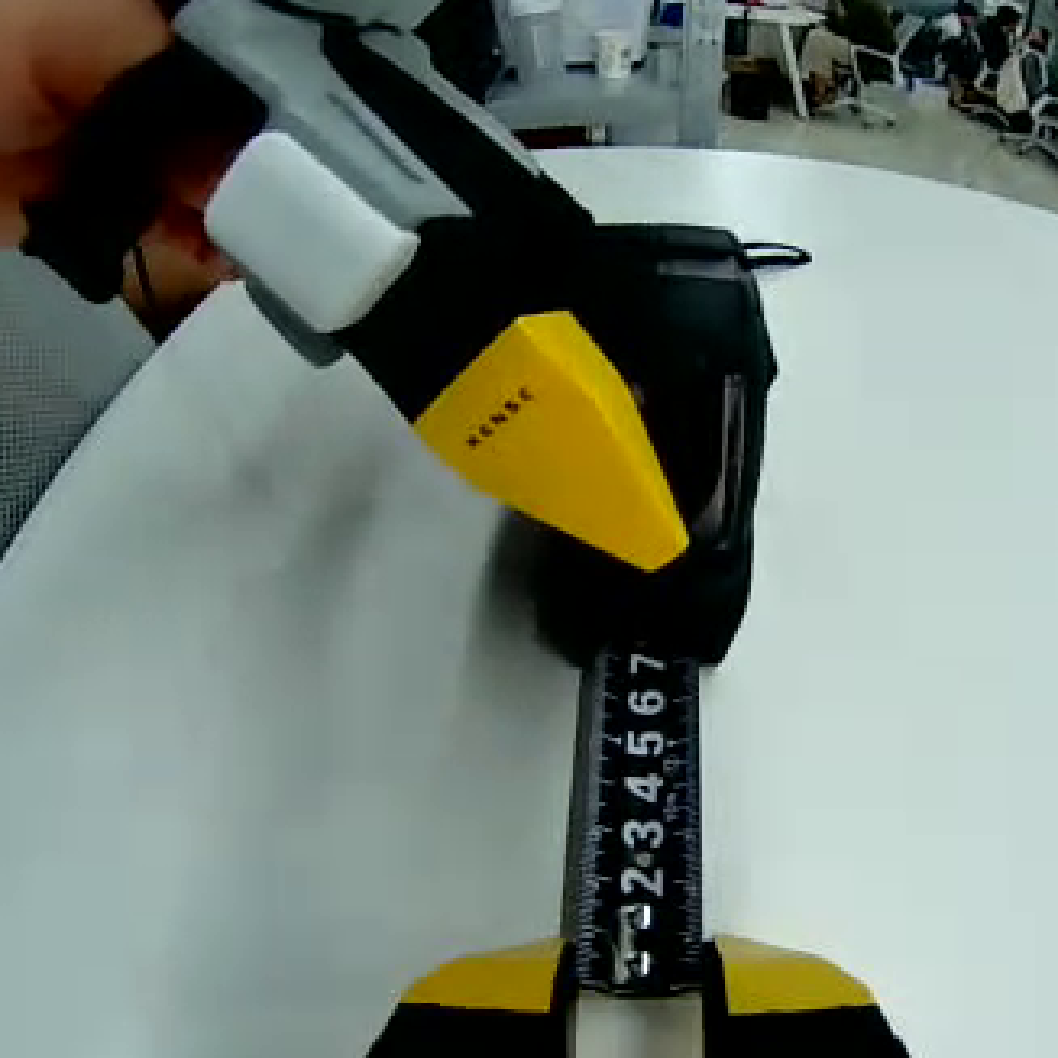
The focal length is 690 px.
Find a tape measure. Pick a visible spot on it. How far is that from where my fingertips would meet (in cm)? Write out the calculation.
Where the fingertips would meet: pixel (643, 933), depth ~ 12.5 cm
Tape measure: pixel (635, 836), depth ~ 12.6 cm
Forward = object depth - fingertip depth = 12.6 - 12.5 = 0.1 cm
Right of the fingertips ~ -0.2 cm
Down from the fingertips ~ -2.1 cm
Total distance = sqrt(forward**2 + right**2 + down**2) = sqrt(0.1**2 + (-0.2)**2 + (-2.1)**2) = 2.1 cm
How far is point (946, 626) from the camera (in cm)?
17.6
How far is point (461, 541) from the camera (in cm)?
19.5
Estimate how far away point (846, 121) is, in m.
3.363
